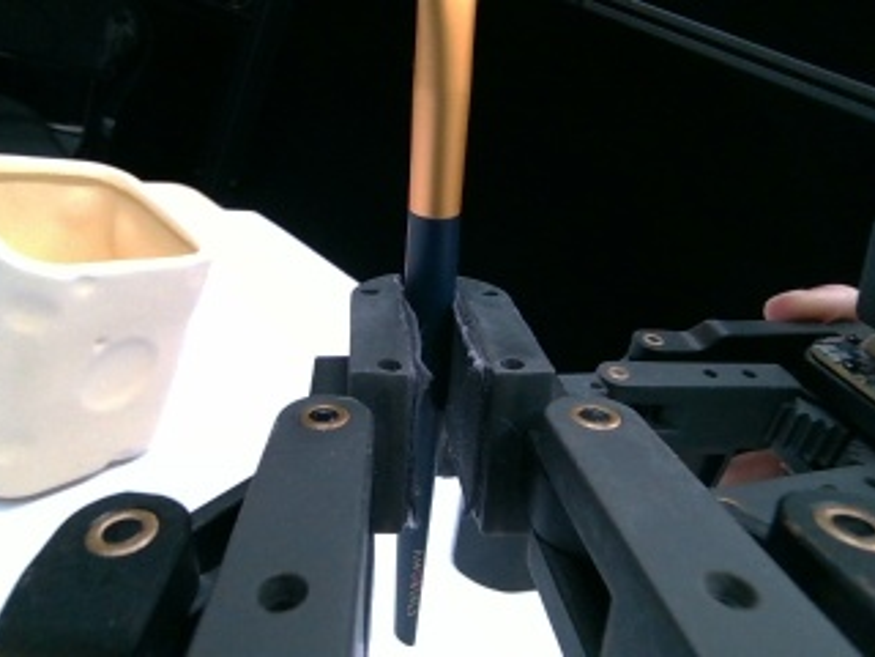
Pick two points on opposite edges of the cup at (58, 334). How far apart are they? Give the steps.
Actual span ≈ 13.3 cm
Edges: (51, 488), (66, 160)
Apparent span = √((66 − 51)² + (488 − 160)²) = 328 px
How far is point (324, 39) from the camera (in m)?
1.259
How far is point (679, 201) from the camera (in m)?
0.958
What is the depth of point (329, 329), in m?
0.452
